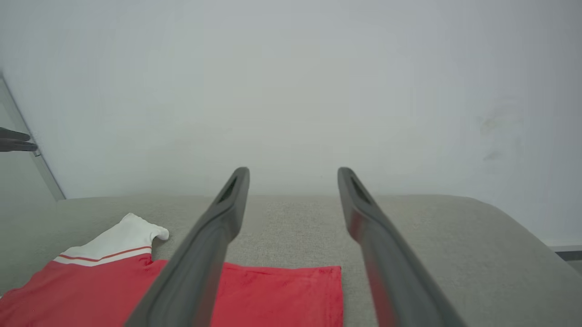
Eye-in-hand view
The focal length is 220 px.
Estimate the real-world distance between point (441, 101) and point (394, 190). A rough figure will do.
Around 25 centimetres.

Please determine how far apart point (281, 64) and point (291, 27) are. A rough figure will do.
Around 8 centimetres.

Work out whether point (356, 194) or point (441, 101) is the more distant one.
Point (441, 101).

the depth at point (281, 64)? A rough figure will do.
Around 54 centimetres.

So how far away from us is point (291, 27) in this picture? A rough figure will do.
Around 51 centimetres.

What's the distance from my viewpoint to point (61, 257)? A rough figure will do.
Around 34 centimetres.

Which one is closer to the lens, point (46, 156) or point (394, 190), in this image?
Point (394, 190).

